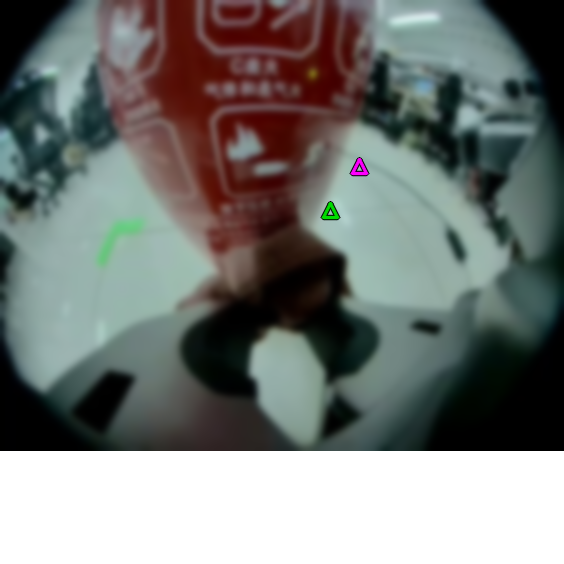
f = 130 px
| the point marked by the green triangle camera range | 32 cm. |
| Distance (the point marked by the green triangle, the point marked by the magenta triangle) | 37 cm. |
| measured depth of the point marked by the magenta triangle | 51 cm. |
